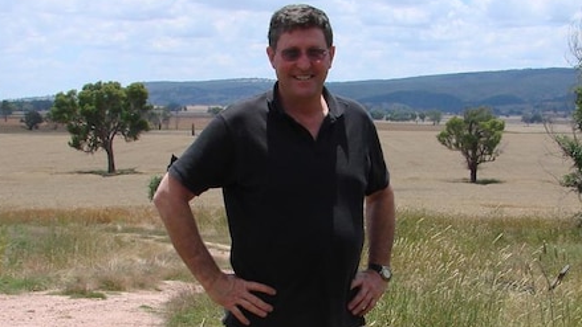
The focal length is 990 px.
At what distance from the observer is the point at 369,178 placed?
3559 mm

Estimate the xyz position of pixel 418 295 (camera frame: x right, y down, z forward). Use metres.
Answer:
(1.00, 1.04, 7.75)

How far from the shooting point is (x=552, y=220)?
77.7 feet

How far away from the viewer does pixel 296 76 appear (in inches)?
130

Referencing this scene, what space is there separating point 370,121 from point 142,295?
7909 millimetres

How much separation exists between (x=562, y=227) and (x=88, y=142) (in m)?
51.3

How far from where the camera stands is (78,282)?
11569mm

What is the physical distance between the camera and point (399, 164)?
77.7 m

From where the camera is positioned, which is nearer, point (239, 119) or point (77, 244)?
point (239, 119)

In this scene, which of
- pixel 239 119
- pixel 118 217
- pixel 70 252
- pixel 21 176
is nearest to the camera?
pixel 239 119

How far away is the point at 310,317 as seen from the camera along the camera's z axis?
3.24m

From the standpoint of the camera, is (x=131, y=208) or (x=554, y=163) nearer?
(x=131, y=208)

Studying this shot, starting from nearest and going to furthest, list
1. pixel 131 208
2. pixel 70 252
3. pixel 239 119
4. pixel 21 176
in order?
1. pixel 239 119
2. pixel 70 252
3. pixel 131 208
4. pixel 21 176

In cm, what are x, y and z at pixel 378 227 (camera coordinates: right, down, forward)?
(33, 24, 373)

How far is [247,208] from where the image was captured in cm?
327

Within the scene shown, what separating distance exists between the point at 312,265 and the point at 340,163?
355 millimetres

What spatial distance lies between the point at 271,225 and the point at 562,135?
16.7 m

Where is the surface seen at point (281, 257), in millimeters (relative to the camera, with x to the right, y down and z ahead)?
(-30, 305, 3215)

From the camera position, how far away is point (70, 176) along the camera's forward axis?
6317 centimetres

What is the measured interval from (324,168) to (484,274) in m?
5.26

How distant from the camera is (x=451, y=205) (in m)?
37.7

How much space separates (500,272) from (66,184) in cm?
4870

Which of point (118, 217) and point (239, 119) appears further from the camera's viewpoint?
point (118, 217)
